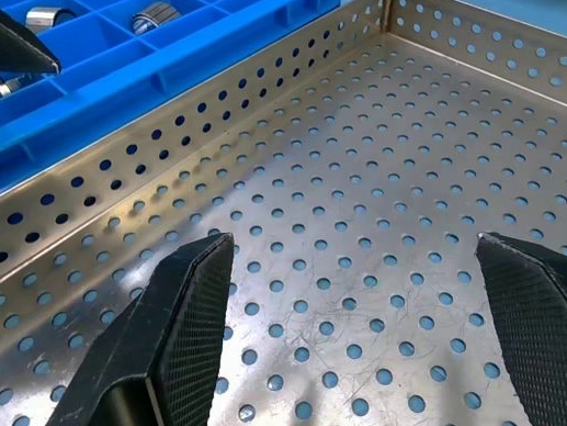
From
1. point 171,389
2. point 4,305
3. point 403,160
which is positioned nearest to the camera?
point 171,389

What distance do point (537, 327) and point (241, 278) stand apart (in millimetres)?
144

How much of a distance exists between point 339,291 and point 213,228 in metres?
0.072

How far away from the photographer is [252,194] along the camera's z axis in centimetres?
23.5

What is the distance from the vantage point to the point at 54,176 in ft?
0.662

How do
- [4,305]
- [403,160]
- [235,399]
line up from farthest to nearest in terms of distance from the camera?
1. [403,160]
2. [4,305]
3. [235,399]

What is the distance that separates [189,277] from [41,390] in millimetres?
142

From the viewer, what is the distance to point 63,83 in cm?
25.1

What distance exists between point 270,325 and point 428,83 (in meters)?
0.200

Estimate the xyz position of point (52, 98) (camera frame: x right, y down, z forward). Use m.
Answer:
(-0.131, -0.065, 0.247)

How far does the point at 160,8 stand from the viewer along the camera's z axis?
29.4 centimetres

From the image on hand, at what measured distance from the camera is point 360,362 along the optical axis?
0.175 metres

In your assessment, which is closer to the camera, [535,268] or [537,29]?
[535,268]

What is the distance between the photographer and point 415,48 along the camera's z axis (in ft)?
1.041

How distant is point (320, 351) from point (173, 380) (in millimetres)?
123

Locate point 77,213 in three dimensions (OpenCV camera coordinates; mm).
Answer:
(-104, 0, 222)

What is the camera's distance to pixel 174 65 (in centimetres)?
22.6

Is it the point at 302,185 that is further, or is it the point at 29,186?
the point at 302,185

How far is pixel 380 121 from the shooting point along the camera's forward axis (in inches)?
10.51

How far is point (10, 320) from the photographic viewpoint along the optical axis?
0.198 metres

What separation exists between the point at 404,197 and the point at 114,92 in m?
0.153

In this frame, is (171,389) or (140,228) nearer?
(171,389)

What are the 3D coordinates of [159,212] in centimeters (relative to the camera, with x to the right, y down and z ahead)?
(-6.5, 0.0, 23.2)
